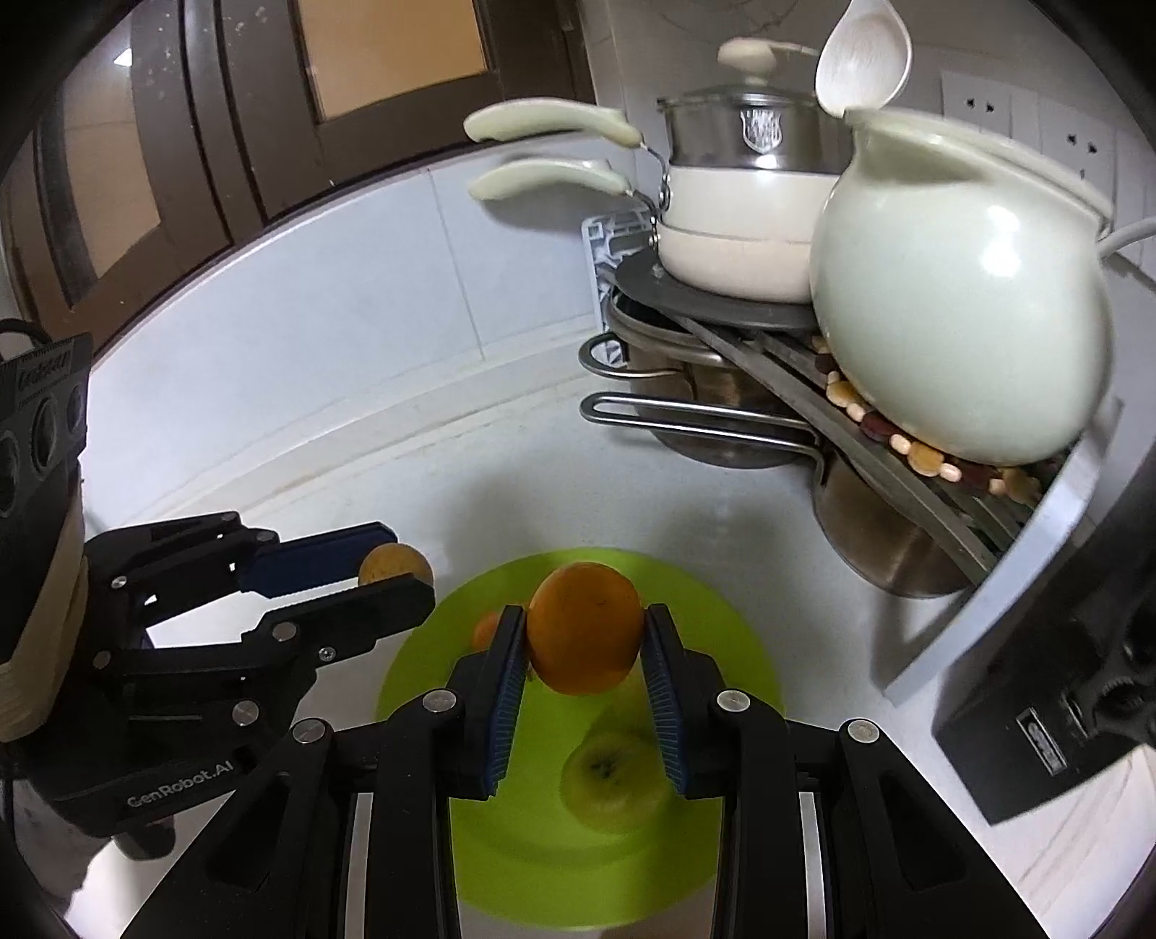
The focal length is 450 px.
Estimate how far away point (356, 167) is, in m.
0.298
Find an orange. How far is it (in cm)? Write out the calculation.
Position in the image: (584, 614)
Opposite edges: (527, 628), (643, 628)
Size in the image = 643 - 527 = 116 px
Actual size ~ 2.9 cm
Depth = focal length * actual size / size in the image = 450 * 2.9 / 116 = 11.2 cm
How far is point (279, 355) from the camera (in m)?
0.337
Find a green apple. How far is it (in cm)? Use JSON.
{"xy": [615, 787], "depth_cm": 15.3}
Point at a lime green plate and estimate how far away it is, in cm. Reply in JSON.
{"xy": [527, 862], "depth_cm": 16.0}
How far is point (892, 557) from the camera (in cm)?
21.9
